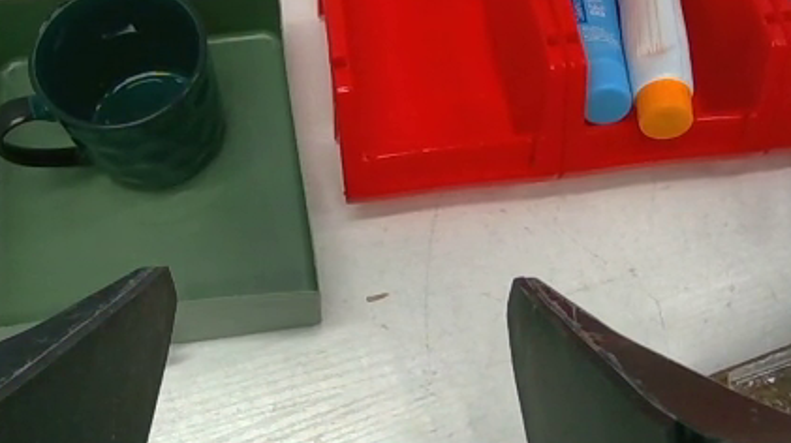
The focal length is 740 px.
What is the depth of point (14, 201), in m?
0.423
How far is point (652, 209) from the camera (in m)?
0.432
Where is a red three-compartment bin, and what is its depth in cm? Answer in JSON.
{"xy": [455, 51], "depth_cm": 46.3}
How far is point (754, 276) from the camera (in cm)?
41.8
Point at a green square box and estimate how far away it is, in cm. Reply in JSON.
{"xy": [31, 239], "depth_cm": 41.5}
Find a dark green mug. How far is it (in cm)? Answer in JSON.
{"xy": [123, 76], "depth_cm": 43.8}
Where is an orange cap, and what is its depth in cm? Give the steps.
Position in the image: (664, 102)
Endpoints: (664, 79), (664, 137)
Apparent size = 137 - 79 = 58 px
True size: about 3.0 cm
Distance from the camera = focal length * true size / apparent size = 740 * 3.0 / 58 = 38.3 cm
